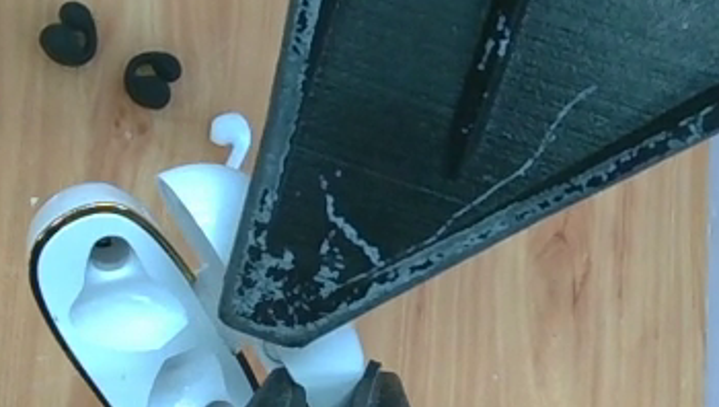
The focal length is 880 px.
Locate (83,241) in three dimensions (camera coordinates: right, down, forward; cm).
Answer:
(-4.2, 0.6, 13.2)

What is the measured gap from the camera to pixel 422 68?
0.104 m

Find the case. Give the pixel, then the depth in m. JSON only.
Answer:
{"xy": [134, 342], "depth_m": 0.139}

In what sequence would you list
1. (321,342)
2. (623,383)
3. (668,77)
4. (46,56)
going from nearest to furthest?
(668,77) → (321,342) → (46,56) → (623,383)

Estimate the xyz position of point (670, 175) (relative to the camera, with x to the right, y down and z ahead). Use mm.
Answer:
(215, -18, 614)

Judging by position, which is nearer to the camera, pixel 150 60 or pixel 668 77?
pixel 668 77

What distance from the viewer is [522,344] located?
51.2 centimetres

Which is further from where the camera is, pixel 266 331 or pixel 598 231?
pixel 598 231

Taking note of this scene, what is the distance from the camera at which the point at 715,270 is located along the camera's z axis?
623 millimetres

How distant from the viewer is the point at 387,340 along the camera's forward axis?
17.93 inches

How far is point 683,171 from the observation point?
0.623 meters

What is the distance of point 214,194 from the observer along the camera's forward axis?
128 mm

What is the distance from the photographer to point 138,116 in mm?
393

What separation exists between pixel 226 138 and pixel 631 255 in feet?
0.991

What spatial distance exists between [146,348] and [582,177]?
74 mm

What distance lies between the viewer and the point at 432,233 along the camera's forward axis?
0.358 ft
